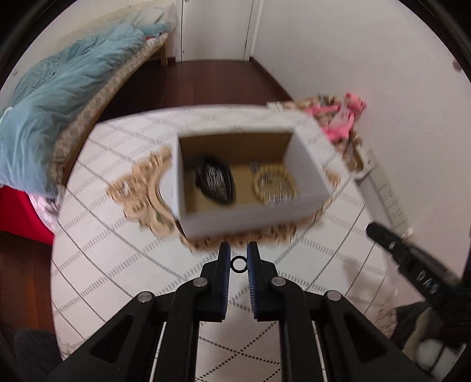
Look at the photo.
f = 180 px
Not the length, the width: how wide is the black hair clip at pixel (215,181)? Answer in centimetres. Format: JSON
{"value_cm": 5.3}
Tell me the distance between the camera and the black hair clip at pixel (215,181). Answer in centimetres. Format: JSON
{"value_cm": 25.6}
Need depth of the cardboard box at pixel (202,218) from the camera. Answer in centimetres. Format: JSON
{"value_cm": 17.0}
